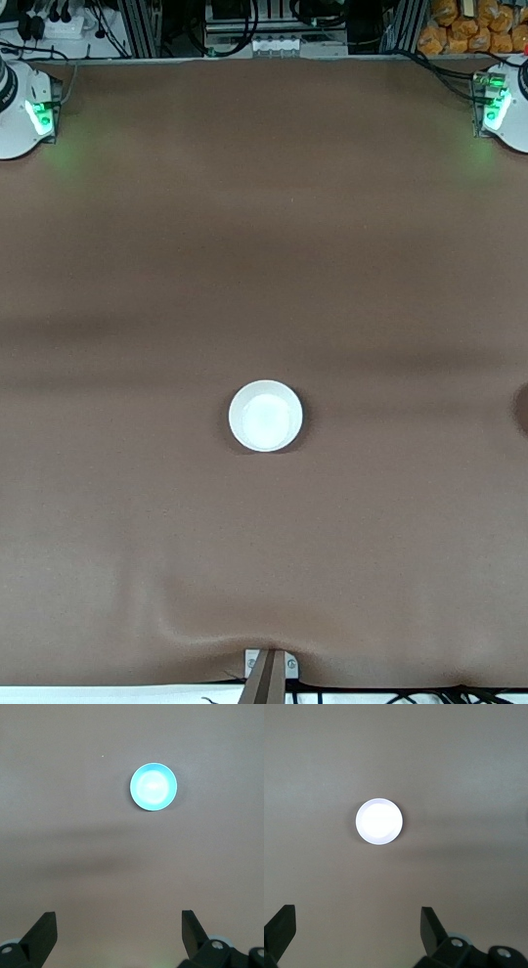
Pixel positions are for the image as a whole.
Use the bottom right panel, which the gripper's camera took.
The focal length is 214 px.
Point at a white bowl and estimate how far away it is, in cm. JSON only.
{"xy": [379, 821], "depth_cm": 58.9}
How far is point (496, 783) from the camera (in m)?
0.566
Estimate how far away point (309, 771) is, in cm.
57.8
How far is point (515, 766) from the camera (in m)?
0.558
